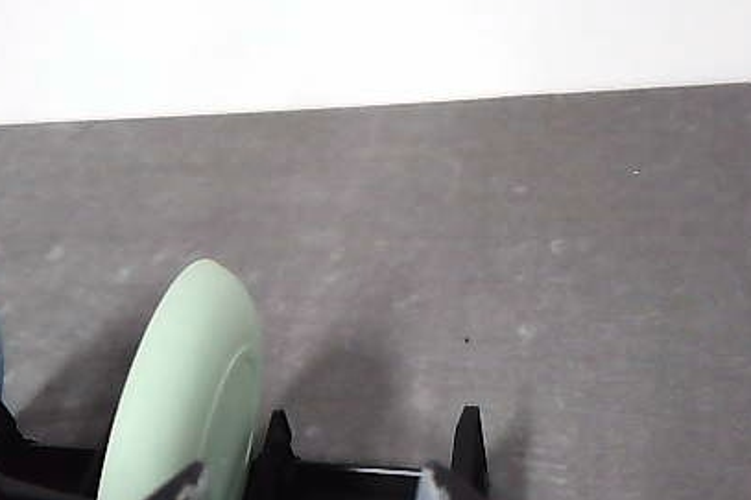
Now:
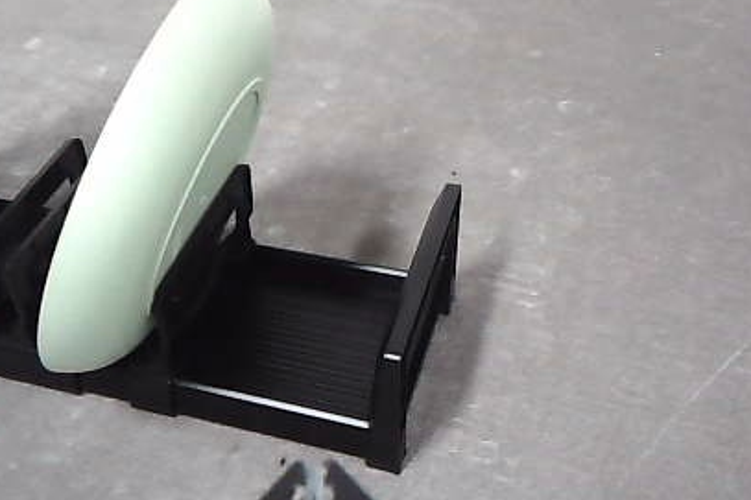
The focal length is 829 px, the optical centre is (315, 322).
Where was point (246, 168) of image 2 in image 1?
[280, 409]
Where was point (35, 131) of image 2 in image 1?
[76, 353]
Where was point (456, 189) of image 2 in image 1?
[474, 412]
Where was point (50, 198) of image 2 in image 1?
hidden
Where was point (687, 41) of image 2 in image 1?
[662, 152]
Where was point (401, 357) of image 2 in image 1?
out of view
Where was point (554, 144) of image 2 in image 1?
[554, 293]
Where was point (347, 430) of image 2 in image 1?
out of view
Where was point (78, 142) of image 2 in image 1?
hidden
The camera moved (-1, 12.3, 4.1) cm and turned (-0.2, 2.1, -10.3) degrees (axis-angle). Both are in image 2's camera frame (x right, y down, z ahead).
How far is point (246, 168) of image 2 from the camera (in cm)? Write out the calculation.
Same point in image 1: (280, 409)
Lens distortion: small
Without the rotation = (280, 409) rotated by (0.2, -2.1, 10.3) degrees = (235, 396)
Shift in y = 396 − 168 = 228 px
Pixels from centre = 396 − 322 = 74 px
Depth = (focal length × move down − pixels from centre × move ahead) ÷ shift = (829 × 12.3 − 74 × 4.1) ÷ 228 = (10196.7 − 303.4) ÷ 228 = 9893.3 ÷ 228 = 43.4 cm
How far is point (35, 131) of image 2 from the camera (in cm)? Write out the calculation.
Same point in image 1: (76, 353)
Lens distortion: small
Without the rotation = (76, 353) rotated by (0.2, -2.1, 10.3) degrees = (41, 304)
Shift in y = 304 − 131 = 173 px
Pixels from centre = 304 − 322 = -18 px
Depth = (focal length × move down − pixels from centre × move ahead) ÷ shift = (829 × 12.3 − (-18) × 4.1) ÷ 173 = (10196.7 − (-73.8)) ÷ 173 = 10270.5 ÷ 173 = 59.4 cm
